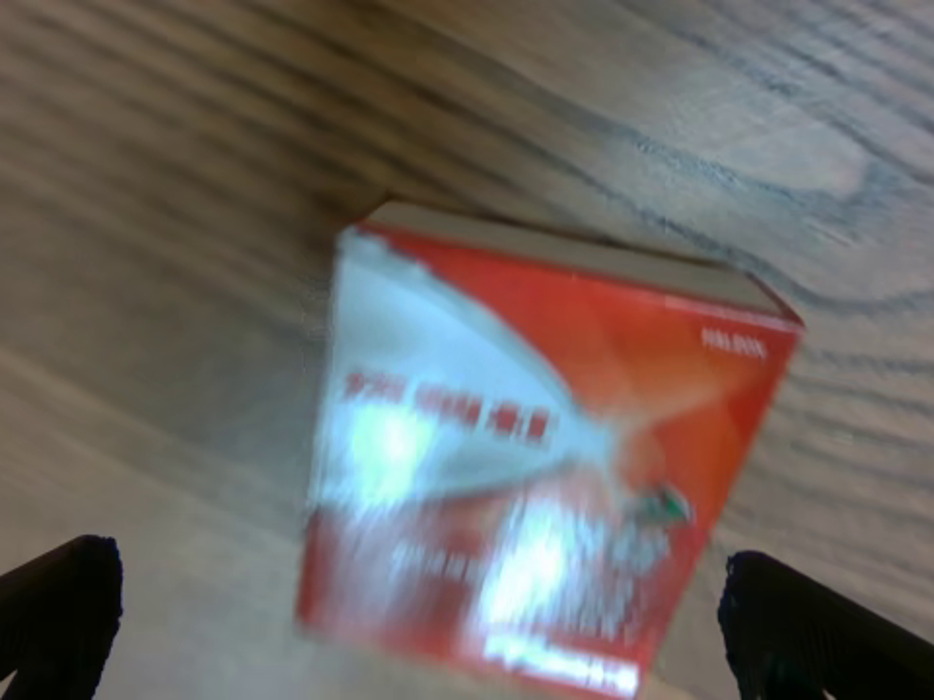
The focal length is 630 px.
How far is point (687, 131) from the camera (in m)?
0.11
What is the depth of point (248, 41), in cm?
11.6
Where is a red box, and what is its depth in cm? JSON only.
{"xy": [553, 378], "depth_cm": 10.3}
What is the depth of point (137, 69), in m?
0.12
